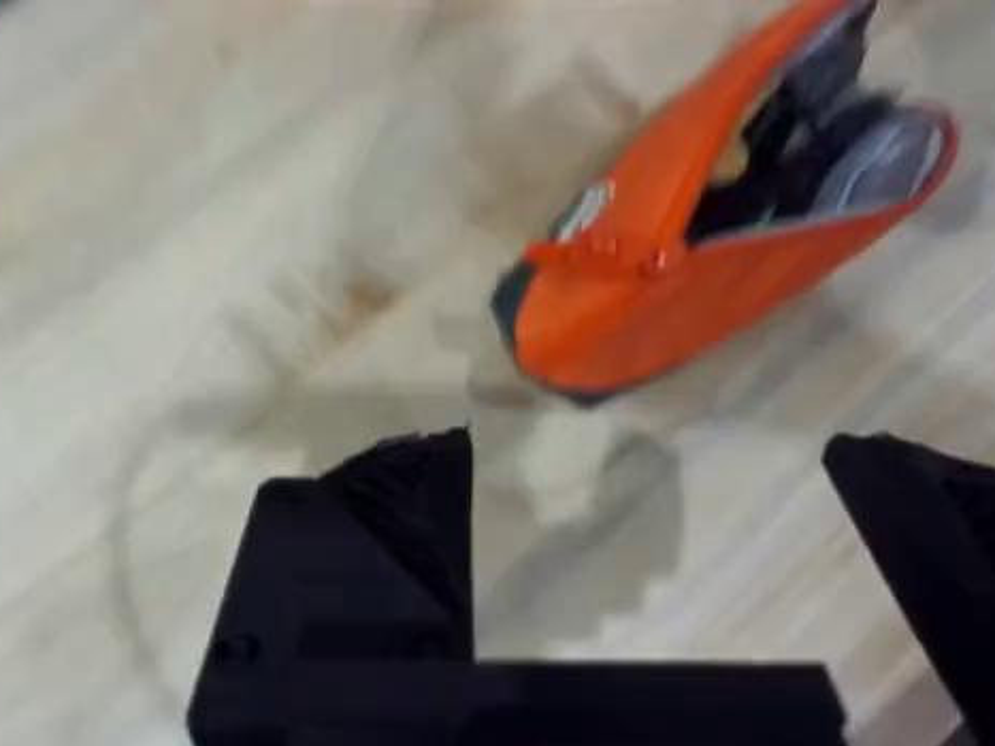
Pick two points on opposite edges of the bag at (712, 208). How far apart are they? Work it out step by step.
Actual size ≈ 22.5 cm
Opposite edges: (511, 355), (873, 92)
Size in pixels = √((873 - 511)² + (355 - 92)²) = 447 px
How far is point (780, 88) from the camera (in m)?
0.385
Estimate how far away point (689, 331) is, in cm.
34.9
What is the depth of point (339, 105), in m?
0.390
